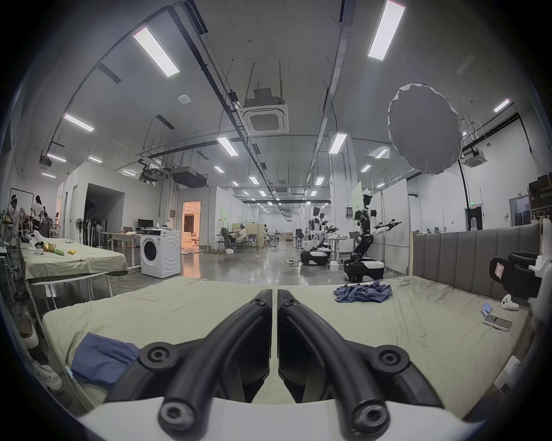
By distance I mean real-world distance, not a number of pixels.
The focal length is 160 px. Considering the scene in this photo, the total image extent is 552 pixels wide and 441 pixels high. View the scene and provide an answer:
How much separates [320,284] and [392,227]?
5.196ft

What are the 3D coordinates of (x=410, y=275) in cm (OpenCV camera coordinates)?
(116.3, 46.8, 104.1)

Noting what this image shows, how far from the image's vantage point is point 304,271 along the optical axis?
3588mm

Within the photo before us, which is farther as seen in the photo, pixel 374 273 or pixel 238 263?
pixel 238 263

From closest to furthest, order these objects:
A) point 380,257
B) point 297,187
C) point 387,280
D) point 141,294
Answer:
point 141,294 < point 387,280 < point 380,257 < point 297,187

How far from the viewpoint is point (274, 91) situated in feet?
13.77

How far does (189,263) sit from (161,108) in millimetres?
5618

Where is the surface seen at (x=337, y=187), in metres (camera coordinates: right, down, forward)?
(2.551, -1.390, 6.391)

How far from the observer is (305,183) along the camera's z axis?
28.277 ft

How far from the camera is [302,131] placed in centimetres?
644.1

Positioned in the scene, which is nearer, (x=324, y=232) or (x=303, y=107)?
(x=324, y=232)

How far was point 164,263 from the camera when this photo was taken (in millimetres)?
2317

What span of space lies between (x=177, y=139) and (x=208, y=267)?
6334 mm

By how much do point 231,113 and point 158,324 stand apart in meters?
4.18

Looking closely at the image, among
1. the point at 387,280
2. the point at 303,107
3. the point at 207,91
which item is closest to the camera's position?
the point at 387,280

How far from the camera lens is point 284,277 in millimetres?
3140

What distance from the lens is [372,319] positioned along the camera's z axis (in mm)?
531

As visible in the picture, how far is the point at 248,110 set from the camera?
2.85 m

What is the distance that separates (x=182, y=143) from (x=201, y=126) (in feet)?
5.64

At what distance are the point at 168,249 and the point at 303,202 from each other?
6864 millimetres

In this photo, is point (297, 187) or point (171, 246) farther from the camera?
point (297, 187)

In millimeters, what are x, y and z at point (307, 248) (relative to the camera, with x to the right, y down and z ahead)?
(862, 760, 4412)

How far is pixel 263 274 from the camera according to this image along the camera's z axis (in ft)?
11.19
